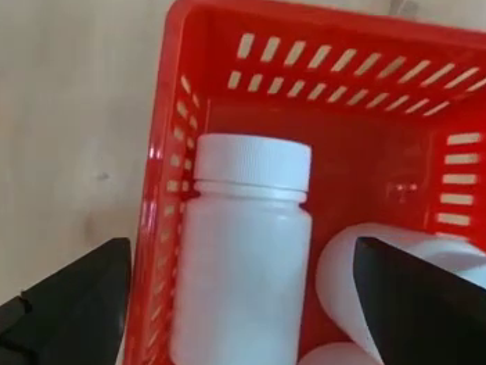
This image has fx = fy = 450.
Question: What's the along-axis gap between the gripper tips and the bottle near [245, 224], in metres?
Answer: The bottle near [245, 224]: 0.019 m.

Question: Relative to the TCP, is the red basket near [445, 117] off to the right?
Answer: Yes.

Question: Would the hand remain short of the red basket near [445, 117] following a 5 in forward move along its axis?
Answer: No.

